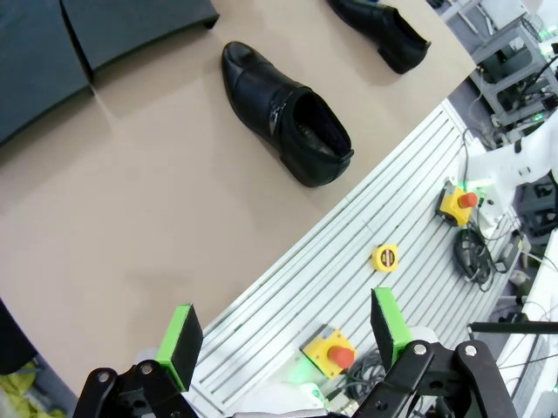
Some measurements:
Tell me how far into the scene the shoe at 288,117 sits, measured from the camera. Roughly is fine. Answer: approx. 16 inches
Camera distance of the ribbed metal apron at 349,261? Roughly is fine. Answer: approx. 26 inches
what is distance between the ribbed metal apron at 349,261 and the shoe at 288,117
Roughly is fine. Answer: approx. 14 inches
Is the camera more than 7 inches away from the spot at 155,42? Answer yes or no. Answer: yes
